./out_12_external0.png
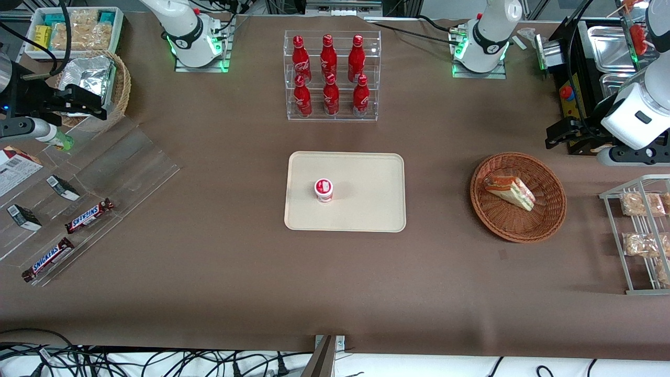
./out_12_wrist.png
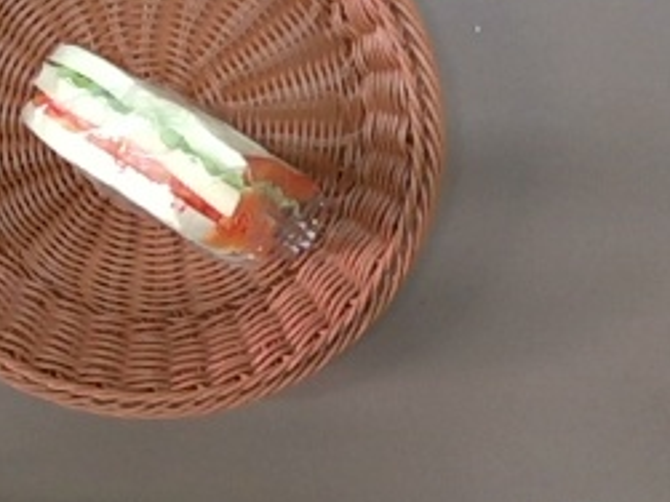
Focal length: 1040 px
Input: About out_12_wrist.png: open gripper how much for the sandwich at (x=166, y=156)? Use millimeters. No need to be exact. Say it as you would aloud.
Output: forty-nine millimetres
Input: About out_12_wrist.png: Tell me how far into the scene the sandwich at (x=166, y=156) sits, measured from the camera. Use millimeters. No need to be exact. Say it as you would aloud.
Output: four hundred fifty-two millimetres
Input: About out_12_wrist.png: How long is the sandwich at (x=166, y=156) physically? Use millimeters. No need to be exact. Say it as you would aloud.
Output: one hundred sixty-two millimetres
